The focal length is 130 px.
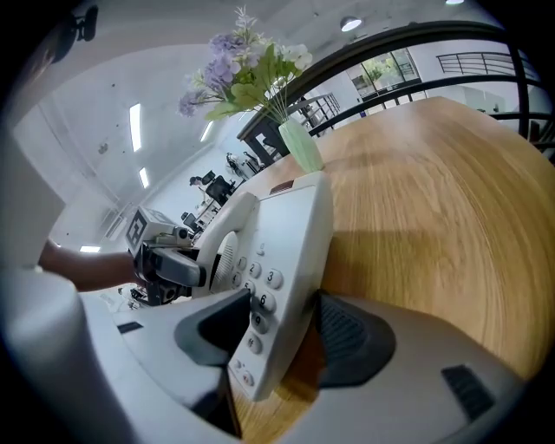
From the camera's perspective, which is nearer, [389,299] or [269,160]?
[389,299]

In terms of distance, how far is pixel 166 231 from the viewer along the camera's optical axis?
0.598 ft

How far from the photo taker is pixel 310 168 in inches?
10.66

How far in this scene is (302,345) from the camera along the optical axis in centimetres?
9.0

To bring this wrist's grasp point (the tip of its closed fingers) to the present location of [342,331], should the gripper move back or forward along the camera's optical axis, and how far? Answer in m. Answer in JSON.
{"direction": "back", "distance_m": 0.054}

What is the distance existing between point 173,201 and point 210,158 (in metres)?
2.29

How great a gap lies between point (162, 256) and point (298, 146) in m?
0.29

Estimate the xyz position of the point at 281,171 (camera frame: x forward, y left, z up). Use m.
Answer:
(0.480, -0.007, 0.203)

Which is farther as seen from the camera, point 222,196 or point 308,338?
point 222,196

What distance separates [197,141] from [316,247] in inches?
241.58

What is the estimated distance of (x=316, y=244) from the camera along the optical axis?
10.7cm

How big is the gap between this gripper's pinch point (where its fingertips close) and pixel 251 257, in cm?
3.2

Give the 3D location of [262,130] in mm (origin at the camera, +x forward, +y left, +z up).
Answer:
(611, 92, 503)

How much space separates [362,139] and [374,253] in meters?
0.29

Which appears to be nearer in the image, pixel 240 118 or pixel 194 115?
pixel 194 115

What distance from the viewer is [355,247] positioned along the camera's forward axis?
0.392 ft

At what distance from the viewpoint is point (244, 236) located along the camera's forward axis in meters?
0.14

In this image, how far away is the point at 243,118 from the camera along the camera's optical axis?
396.1 centimetres

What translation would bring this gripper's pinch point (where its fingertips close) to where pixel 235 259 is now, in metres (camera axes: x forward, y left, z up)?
(0.026, 0.040, 0.015)

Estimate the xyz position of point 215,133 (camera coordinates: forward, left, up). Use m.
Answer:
(4.459, 2.647, 3.780)

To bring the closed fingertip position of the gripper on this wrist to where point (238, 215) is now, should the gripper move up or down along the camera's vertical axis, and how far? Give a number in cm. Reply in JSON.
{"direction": "up", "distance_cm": 6.4}

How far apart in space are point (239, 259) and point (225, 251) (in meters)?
0.03

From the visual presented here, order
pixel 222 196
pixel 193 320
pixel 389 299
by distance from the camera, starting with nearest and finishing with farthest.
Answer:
pixel 193 320 → pixel 389 299 → pixel 222 196

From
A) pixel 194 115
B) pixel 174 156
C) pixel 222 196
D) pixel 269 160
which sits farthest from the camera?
pixel 174 156

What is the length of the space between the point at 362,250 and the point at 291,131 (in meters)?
0.24

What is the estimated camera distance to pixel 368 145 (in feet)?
0.71

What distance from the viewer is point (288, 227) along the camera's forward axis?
10.8 centimetres
